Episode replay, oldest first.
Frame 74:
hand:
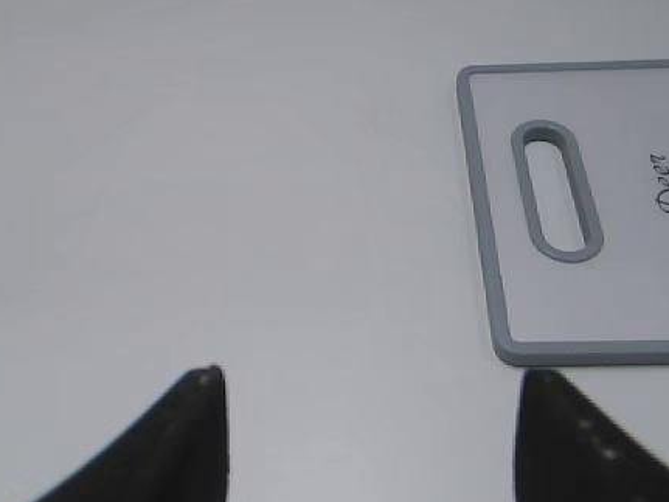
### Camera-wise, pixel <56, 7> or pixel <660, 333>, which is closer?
pixel <660, 333>

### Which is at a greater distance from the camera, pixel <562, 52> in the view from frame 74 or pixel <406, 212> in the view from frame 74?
pixel <562, 52> in the view from frame 74

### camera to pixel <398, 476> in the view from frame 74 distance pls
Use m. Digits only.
0.348

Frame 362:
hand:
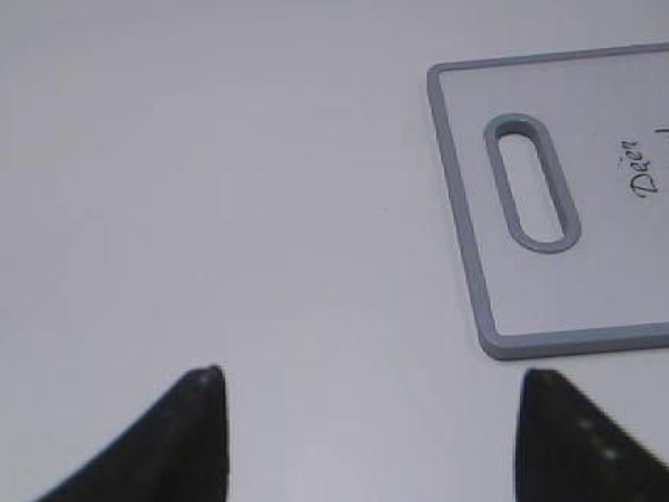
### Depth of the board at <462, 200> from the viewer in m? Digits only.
0.438

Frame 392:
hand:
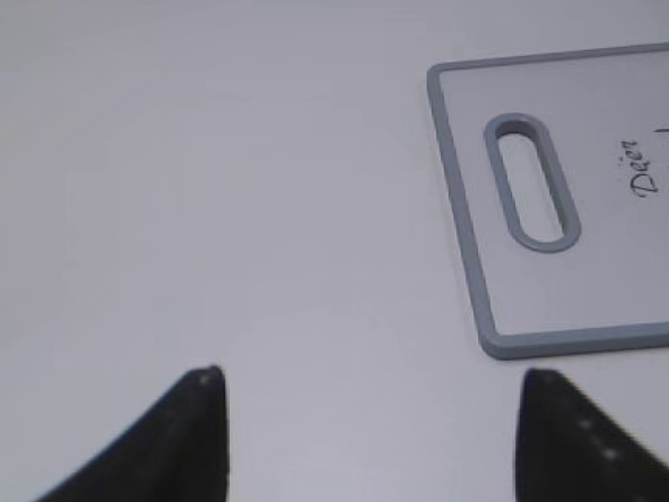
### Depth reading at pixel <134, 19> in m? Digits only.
0.583

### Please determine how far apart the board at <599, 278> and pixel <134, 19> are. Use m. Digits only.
0.395

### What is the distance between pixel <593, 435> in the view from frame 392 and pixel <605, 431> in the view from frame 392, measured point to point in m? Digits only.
0.003

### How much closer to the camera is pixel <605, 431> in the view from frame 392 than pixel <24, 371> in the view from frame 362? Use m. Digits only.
0.300

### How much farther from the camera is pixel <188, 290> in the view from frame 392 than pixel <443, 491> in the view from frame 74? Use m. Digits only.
0.077

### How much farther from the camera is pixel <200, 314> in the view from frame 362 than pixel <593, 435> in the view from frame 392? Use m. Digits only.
0.315

